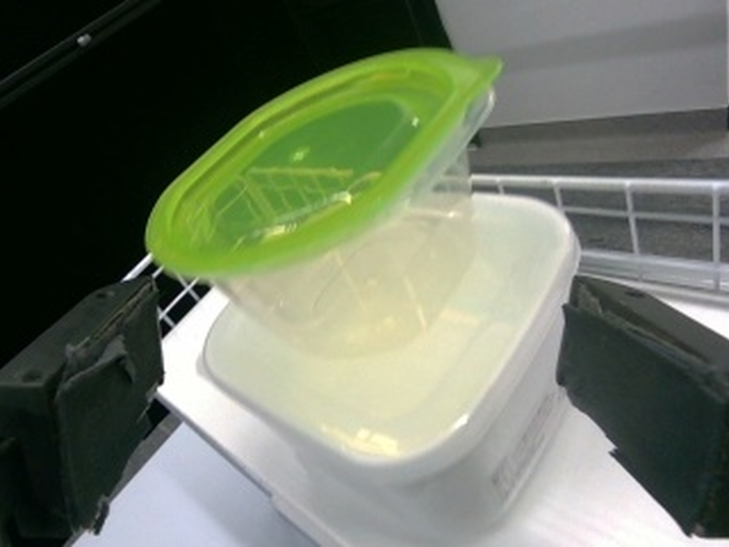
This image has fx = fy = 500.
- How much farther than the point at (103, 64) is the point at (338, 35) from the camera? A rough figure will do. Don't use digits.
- Thirty-nine centimetres
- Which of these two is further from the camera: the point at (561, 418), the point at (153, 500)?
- The point at (153, 500)
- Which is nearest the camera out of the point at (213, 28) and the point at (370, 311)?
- The point at (370, 311)
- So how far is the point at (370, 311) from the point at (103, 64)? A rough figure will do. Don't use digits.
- One hundred seven centimetres
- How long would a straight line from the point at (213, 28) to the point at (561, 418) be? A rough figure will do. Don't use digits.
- One hundred twenty centimetres
